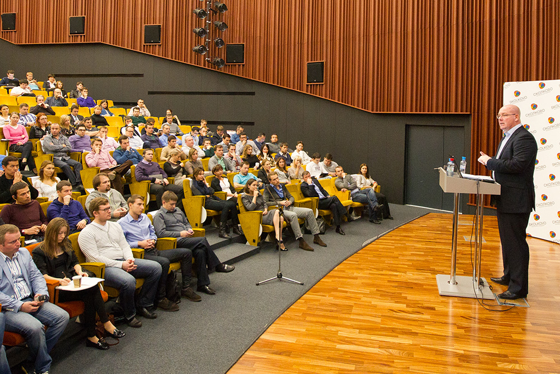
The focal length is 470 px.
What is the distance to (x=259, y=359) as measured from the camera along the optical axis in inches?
104

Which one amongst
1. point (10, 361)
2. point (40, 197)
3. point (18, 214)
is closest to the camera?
point (10, 361)

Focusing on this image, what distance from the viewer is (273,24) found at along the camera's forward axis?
897 centimetres

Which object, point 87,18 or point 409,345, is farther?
point 87,18

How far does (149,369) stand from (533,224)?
492 cm

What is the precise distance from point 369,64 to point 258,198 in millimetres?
4188

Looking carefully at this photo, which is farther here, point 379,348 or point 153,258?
point 153,258

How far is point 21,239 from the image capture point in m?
3.18

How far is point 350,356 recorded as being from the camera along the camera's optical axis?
105 inches

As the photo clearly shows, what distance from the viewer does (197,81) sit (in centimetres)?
964

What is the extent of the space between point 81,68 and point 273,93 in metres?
4.33

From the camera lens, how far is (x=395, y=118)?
26.2ft

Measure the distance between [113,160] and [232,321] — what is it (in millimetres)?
3004

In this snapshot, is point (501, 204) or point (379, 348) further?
point (501, 204)

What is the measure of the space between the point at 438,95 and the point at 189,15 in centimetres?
517

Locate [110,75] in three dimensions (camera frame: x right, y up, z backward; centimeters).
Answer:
(-363, 237, -1010)

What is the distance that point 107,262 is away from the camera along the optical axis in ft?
10.1

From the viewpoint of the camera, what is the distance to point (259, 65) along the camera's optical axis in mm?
9180

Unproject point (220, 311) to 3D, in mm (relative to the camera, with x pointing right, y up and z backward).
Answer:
(-417, -878, -3330)

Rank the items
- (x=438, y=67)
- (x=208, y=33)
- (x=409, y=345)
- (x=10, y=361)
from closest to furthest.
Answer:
1. (x=10, y=361)
2. (x=409, y=345)
3. (x=438, y=67)
4. (x=208, y=33)

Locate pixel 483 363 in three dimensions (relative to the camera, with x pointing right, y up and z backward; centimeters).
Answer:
(111, -96, -257)

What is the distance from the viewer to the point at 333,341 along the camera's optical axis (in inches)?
113

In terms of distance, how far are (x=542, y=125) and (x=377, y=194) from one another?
87.5 inches
